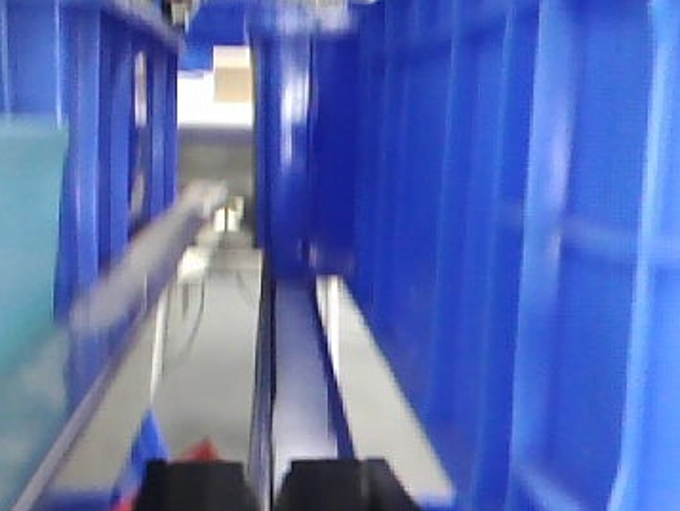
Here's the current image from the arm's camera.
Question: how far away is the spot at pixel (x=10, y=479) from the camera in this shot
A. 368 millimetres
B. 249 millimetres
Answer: B. 249 millimetres

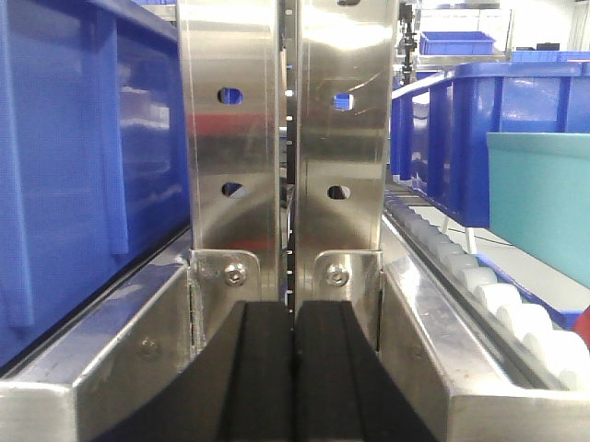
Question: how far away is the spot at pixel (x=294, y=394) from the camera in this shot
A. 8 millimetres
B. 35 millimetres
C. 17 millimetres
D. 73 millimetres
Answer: D. 73 millimetres

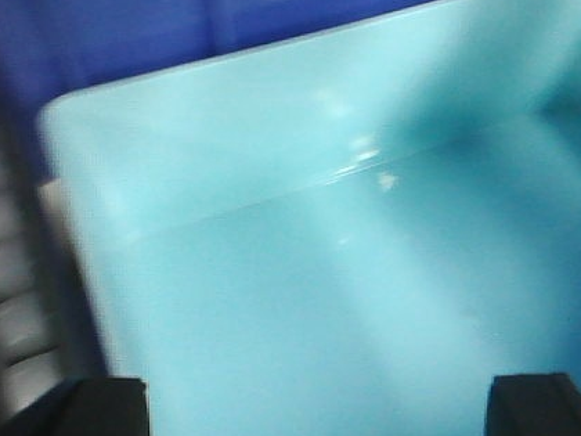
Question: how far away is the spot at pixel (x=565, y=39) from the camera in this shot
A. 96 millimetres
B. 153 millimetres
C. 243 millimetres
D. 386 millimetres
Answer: D. 386 millimetres

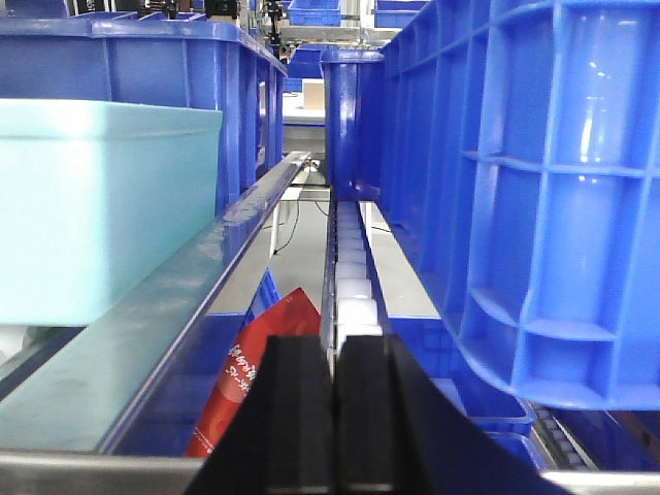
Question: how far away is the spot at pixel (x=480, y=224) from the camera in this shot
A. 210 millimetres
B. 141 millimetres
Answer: A. 210 millimetres

